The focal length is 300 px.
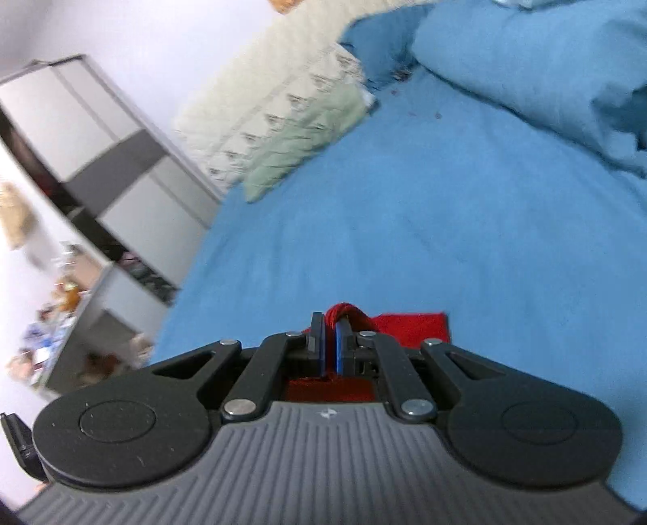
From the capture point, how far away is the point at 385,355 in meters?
0.085

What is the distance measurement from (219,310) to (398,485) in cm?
77.8

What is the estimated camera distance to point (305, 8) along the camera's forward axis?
40.72 inches

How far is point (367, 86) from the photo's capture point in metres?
1.160

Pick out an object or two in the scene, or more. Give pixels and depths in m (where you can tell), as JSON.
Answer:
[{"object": "wardrobe", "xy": [101, 153], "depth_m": 1.069}, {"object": "rolled blue duvet", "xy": [526, 68]}, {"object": "red garment", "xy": [413, 327]}]

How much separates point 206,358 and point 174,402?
0.027 metres

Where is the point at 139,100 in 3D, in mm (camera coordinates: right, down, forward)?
(-1114, -917, 1331)

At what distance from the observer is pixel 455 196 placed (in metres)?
0.492

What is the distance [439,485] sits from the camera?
36 millimetres

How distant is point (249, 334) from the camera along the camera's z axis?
0.589 meters

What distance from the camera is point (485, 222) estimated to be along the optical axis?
412 millimetres

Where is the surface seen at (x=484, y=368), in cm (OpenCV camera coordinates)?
(4.5, 3.2, 7.2)

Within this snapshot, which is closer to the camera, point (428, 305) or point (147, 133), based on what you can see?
point (428, 305)

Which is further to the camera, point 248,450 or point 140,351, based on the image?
point 140,351

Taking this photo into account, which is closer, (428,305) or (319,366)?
(319,366)

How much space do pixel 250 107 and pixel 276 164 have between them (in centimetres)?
43.6

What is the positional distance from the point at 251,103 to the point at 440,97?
0.954 meters

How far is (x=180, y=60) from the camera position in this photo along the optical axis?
1.207 metres
